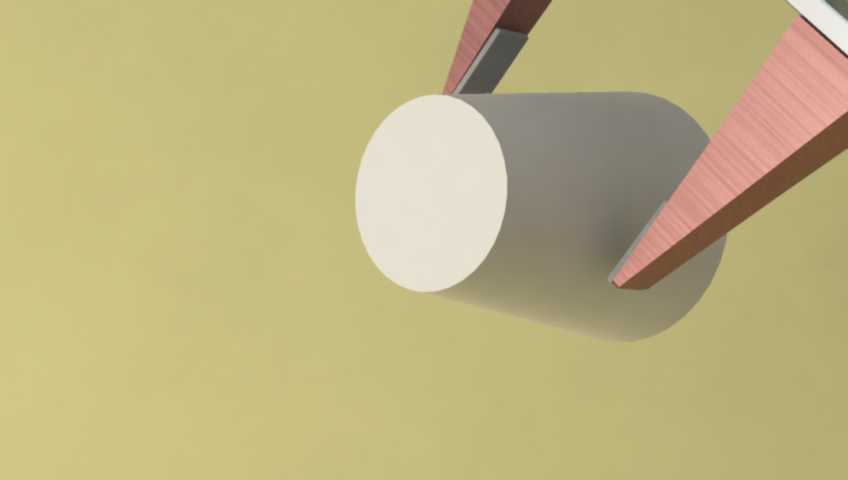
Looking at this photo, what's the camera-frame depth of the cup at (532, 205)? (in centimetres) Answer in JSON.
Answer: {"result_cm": 49.2}
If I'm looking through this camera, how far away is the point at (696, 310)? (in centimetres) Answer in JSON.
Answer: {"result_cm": 69.9}
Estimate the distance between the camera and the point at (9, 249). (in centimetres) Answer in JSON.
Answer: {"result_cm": 72.9}
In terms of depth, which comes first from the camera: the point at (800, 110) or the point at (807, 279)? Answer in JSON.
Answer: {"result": "point at (800, 110)"}
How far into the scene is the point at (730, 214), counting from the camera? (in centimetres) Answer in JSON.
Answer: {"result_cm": 49.2}
